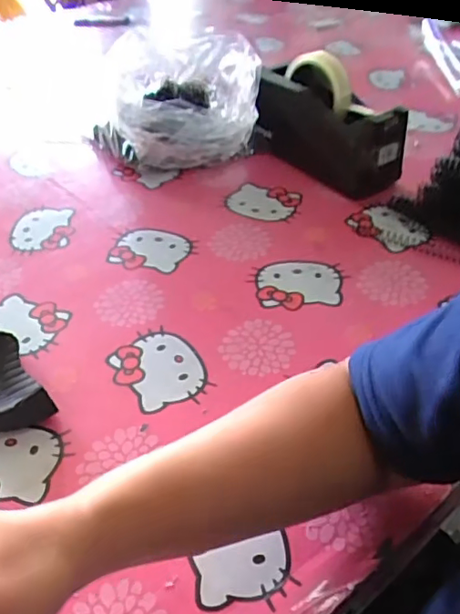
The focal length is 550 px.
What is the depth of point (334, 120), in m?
0.633
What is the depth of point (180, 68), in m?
0.663
